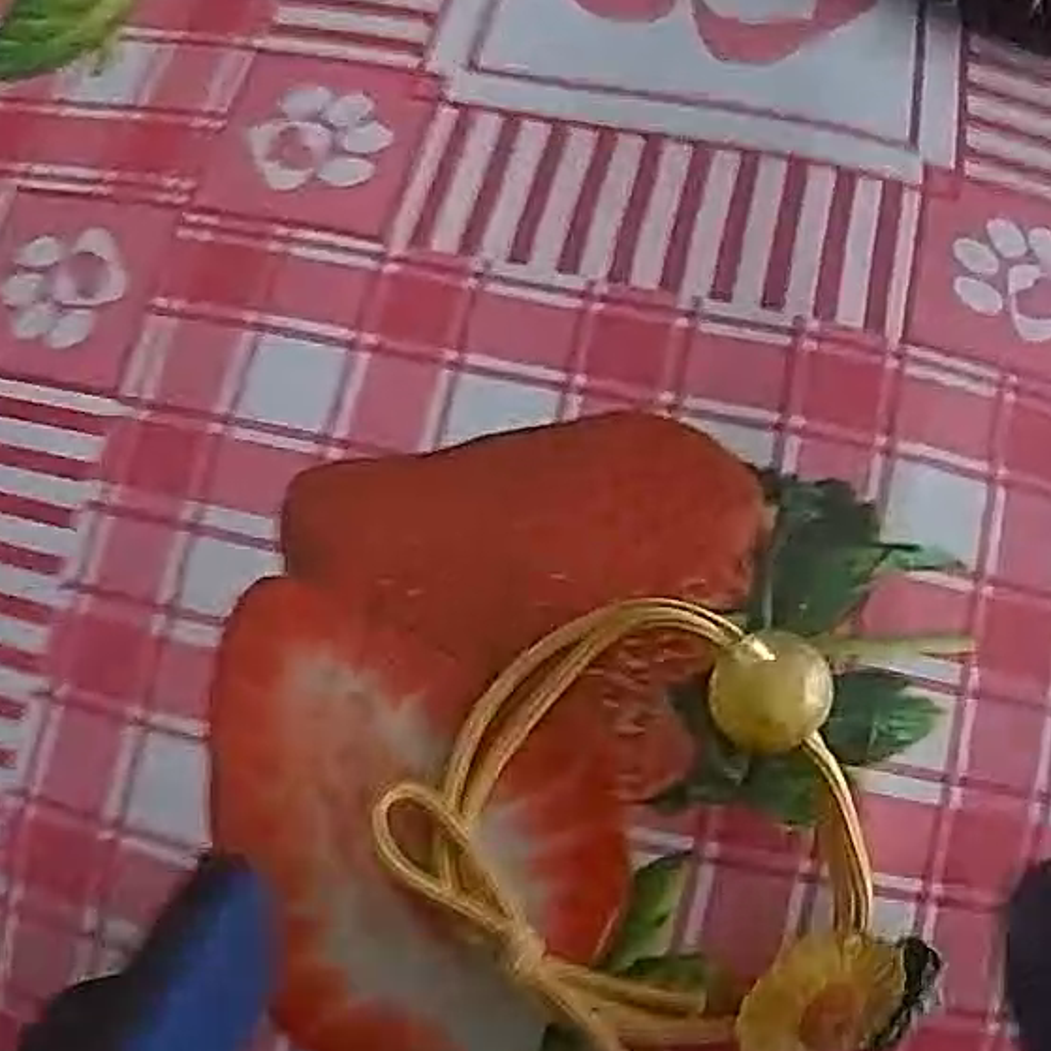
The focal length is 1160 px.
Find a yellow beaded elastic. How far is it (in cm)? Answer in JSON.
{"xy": [843, 988], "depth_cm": 11.2}
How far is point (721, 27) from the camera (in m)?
0.156
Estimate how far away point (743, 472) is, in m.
0.140
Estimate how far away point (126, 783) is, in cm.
12.8
